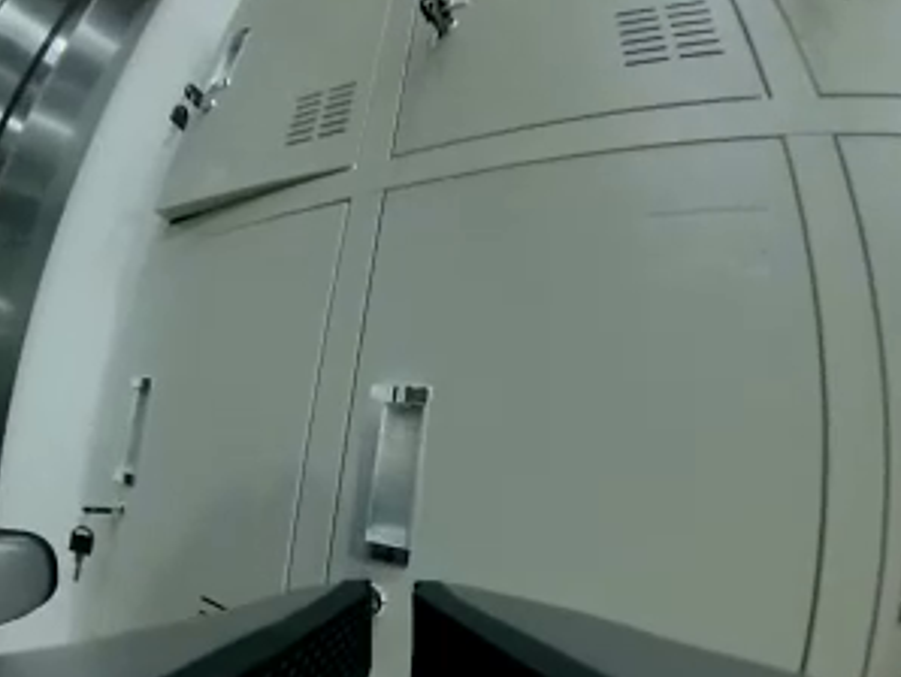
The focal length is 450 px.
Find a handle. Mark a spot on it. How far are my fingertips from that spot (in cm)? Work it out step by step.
Where the fingertips would meet: pixel (376, 578), depth ≈ 10.7 cm
Handle: pixel (400, 403), depth ≈ 28.1 cm
Forward = object depth - fingertip depth = 28.1 - 10.7 = 17.4 cm
Right of the fingertips ≈ 0.5 cm
Down from the fingertips ≈ -2.9 cm
Straight-line distance = √(forward² + right² + down²) = √(17.4² + 0.5² + (-2.9)²) = 17.6 cm
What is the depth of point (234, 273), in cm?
39.6
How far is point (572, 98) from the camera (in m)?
0.27
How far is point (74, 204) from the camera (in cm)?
42.5
